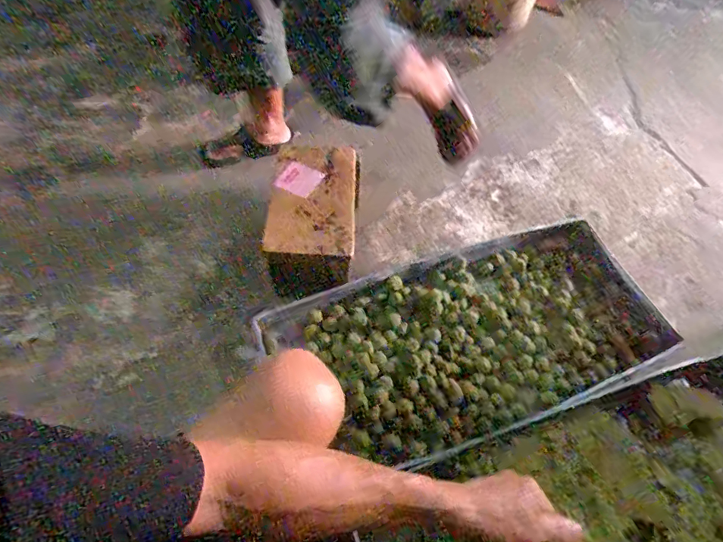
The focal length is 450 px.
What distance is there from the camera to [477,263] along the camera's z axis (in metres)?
1.036

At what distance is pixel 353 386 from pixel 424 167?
1.944ft

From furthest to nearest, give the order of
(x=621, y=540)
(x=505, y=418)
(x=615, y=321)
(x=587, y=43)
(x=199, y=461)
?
(x=587, y=43) > (x=615, y=321) > (x=505, y=418) > (x=621, y=540) > (x=199, y=461)

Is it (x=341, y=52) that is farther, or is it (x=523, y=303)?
(x=523, y=303)

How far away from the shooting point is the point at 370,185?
1.147m

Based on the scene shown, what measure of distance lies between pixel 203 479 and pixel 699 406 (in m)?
0.957

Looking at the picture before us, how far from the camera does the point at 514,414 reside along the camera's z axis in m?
0.846

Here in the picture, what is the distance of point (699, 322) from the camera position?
103.1 cm

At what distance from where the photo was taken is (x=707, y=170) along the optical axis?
4.432 ft

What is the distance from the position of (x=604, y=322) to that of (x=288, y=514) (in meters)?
0.839

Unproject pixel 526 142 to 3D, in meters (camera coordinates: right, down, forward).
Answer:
(0.483, -0.376, 1.326)

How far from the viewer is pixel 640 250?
1.134m

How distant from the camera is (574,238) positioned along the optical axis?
1.053 m

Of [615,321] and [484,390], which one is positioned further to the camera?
[615,321]

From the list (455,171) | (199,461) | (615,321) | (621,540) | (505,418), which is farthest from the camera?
(455,171)

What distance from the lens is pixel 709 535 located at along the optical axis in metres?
0.735

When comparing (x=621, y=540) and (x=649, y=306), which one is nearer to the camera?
(x=621, y=540)

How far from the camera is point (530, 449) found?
0.801 meters

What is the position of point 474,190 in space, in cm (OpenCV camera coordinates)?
(29.9, -21.4, 120.1)

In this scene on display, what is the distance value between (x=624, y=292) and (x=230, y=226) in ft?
2.759

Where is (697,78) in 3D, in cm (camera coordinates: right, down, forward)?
(121.4, -69.7, 163.5)

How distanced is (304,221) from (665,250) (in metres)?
0.923

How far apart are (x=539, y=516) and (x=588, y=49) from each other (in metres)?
1.743
